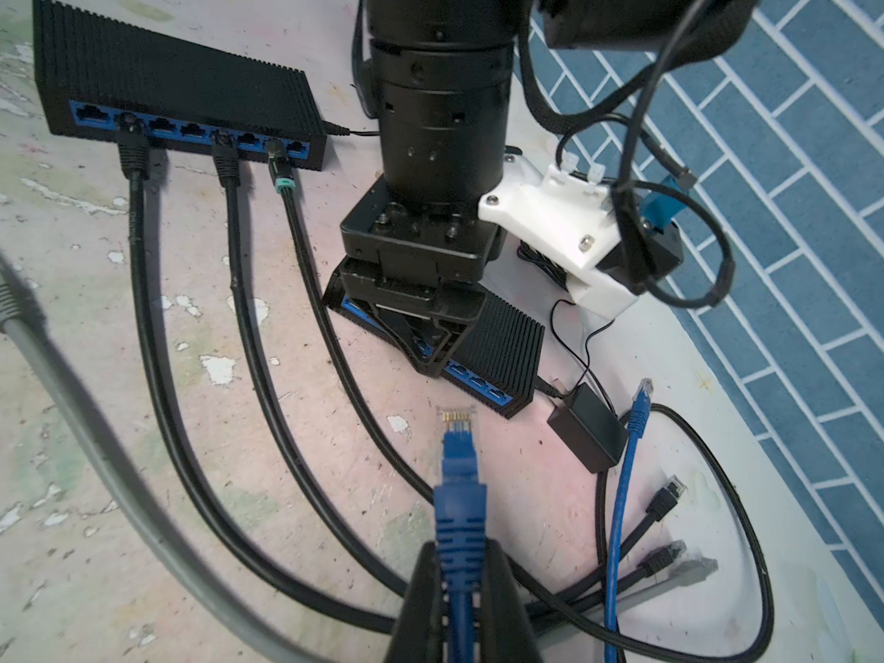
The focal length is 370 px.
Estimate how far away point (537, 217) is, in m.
0.168
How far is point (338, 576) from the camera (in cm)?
17.0
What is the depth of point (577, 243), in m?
0.169
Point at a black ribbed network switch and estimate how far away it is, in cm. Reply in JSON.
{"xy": [110, 67], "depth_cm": 20.2}
